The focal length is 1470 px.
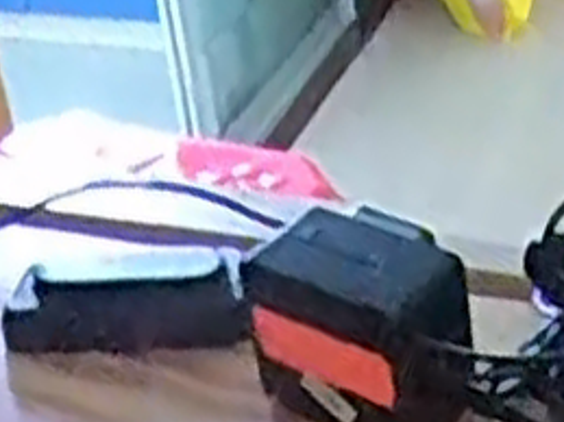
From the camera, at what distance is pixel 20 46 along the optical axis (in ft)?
9.096

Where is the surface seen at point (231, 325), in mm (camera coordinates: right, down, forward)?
(-21, 48, 634)

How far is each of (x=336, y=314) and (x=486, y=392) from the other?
0.063m

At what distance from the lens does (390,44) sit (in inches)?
111.61

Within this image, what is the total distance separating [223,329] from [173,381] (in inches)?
1.20

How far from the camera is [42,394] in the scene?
63.4 cm

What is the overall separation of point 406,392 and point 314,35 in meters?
2.292

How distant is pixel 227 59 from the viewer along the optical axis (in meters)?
2.743

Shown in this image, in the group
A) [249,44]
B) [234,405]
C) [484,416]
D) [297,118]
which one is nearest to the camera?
[484,416]

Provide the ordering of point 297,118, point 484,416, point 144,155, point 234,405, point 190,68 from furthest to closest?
point 297,118
point 190,68
point 144,155
point 234,405
point 484,416

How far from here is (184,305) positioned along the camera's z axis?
2.115ft

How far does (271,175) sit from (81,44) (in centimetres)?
152.6

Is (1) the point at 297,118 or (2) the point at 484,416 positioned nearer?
(2) the point at 484,416

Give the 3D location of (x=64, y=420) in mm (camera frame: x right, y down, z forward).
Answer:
(-87, 84, 616)

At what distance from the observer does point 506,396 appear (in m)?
0.542

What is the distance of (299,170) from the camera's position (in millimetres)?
1085

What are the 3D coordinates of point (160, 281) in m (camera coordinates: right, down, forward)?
(-0.052, 0.030, 0.648)

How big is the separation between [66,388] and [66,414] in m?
0.018

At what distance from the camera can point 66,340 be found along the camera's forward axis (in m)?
0.660

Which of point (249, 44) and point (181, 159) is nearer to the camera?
point (181, 159)

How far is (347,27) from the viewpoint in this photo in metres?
2.875

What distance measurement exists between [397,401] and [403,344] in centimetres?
2.3

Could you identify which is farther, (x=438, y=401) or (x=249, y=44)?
(x=249, y=44)
